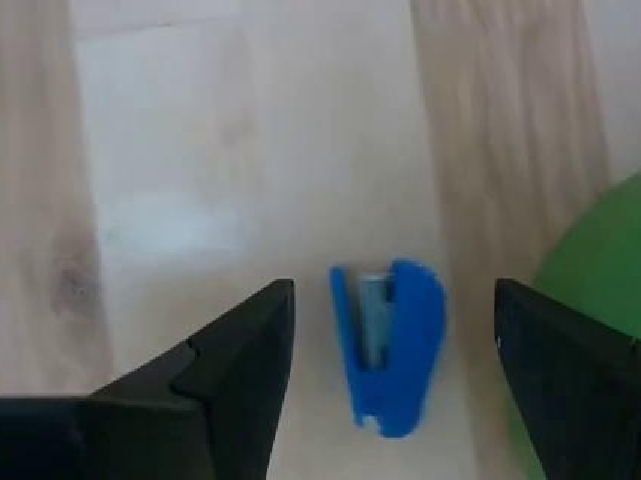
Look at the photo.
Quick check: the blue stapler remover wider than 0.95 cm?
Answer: yep
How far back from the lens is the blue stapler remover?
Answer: approximately 11.2 cm
